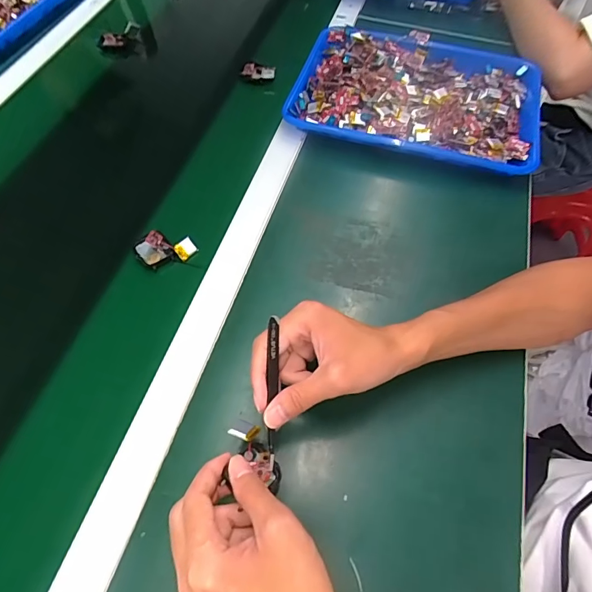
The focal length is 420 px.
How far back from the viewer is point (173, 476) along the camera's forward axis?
14.01 inches

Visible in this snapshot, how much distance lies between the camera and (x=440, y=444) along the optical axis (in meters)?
0.370

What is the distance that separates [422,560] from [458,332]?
0.600ft

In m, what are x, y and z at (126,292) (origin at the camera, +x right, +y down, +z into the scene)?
(-0.187, -0.003, 0.465)

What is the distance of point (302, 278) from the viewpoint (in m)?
0.459

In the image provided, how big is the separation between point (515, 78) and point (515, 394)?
1.598ft

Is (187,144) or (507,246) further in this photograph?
(187,144)

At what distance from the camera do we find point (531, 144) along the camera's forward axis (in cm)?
53.3

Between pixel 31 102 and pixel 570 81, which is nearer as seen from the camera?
pixel 570 81

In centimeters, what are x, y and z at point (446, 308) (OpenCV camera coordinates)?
(13.0, 1.1, 36.6)

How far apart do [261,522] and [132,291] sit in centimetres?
29.3

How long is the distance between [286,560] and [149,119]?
1.427 meters

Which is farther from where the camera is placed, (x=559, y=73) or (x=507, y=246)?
(x=559, y=73)

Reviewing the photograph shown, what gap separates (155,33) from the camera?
2068 millimetres

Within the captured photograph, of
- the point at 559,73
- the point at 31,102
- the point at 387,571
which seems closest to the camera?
the point at 387,571

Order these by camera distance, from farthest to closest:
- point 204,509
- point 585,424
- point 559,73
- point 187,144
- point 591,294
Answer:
point 187,144, point 585,424, point 559,73, point 591,294, point 204,509

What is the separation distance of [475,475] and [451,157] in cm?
37.2

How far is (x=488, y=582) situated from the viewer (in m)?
0.319

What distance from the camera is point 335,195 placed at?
1.740 feet

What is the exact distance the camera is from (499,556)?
0.327 m

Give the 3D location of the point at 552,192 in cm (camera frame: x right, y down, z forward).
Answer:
(55.2, -22.2, 90.8)

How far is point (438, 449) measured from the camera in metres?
0.369

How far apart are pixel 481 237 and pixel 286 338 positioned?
294 millimetres
